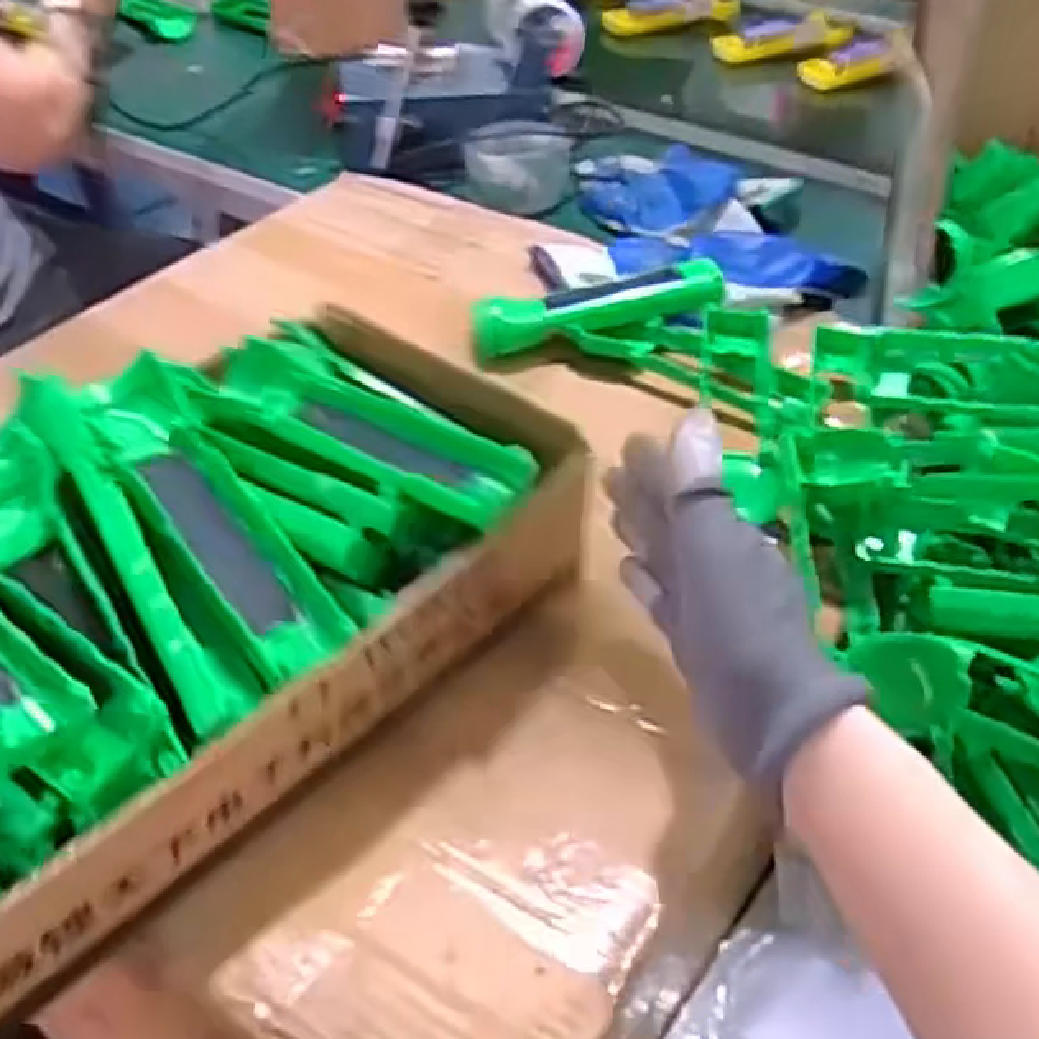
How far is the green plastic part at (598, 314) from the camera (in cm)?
69.5
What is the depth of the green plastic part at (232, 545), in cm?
43.4
